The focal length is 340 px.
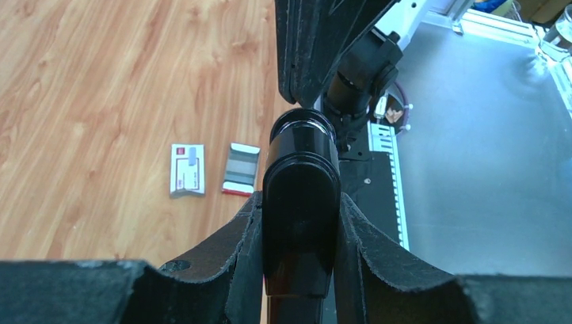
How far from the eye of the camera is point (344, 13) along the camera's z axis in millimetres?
134

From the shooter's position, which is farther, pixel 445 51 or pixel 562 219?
pixel 445 51

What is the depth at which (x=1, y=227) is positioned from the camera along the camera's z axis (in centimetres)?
36.4

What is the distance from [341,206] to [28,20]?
576 mm

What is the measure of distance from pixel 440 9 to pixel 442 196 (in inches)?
16.65

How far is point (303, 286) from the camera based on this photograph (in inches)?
5.12

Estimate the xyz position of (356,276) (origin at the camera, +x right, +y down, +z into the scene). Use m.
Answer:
(0.016, 0.027, 0.079)

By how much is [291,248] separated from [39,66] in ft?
1.63

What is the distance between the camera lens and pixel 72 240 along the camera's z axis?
370 millimetres

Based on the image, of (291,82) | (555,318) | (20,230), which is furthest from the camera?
(20,230)

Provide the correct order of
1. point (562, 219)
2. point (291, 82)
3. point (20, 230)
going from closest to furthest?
point (291, 82)
point (20, 230)
point (562, 219)

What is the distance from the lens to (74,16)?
1.689 ft

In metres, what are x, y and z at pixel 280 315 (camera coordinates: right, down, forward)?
(-0.002, 0.062, 0.139)

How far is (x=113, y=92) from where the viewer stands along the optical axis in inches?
18.34

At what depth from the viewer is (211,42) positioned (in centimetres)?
54.2

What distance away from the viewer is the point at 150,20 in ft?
1.77

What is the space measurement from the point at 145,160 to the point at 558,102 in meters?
0.74

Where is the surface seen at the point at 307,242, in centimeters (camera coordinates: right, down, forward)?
(0.8, 2.8, 12.2)

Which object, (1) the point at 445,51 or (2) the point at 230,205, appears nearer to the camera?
(2) the point at 230,205

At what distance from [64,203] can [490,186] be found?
1.854ft

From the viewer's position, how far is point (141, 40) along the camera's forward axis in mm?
517

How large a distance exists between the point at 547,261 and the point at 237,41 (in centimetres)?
56.5
